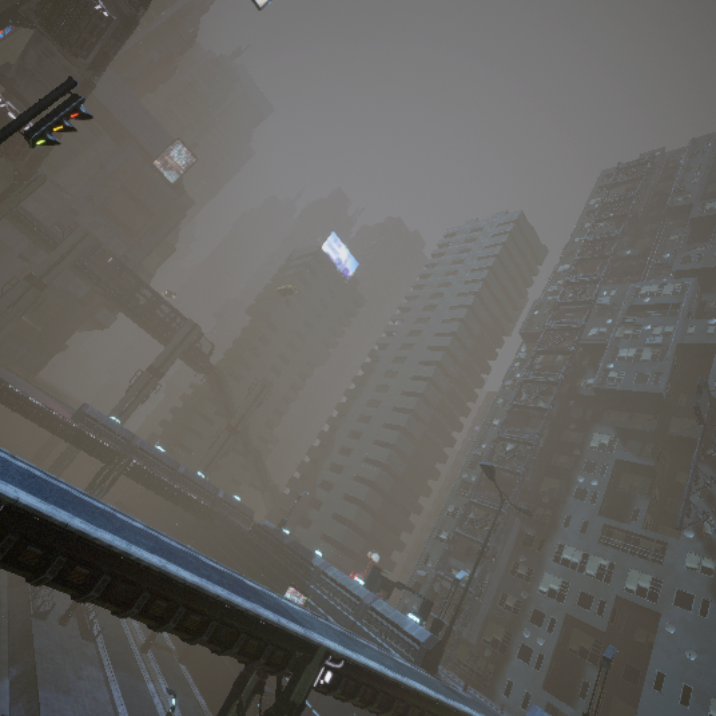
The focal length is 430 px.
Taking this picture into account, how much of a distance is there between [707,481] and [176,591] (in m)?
39.8

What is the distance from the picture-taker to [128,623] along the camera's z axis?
38.7 meters

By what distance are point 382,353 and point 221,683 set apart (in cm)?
5330

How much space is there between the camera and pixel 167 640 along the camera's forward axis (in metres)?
40.5

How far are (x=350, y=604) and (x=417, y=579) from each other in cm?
1573

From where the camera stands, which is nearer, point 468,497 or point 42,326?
point 468,497

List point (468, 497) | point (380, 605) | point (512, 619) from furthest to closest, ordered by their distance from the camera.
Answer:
point (468, 497)
point (512, 619)
point (380, 605)

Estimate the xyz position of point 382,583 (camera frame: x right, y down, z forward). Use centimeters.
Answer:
(195, 1859, 3513)

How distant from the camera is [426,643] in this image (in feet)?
91.8

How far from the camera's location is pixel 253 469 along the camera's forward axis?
6920 centimetres

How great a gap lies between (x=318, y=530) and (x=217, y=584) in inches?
1872

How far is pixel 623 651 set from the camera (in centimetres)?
3651

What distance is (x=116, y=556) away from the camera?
37.6 feet

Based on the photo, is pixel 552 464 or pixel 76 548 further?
pixel 552 464

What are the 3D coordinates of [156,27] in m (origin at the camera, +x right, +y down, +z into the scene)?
(-37.63, -61.48, 78.51)

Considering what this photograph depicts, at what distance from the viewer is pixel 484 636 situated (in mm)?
38843

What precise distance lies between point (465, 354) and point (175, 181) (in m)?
55.5

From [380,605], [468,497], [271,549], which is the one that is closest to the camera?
[380,605]

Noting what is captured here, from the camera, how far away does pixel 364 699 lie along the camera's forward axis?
1846 centimetres

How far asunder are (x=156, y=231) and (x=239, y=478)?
44987mm

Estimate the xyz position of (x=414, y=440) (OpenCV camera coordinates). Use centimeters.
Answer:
(836, 1245, 6471)

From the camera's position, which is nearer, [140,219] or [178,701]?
[178,701]

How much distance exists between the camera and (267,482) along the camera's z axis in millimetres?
68566
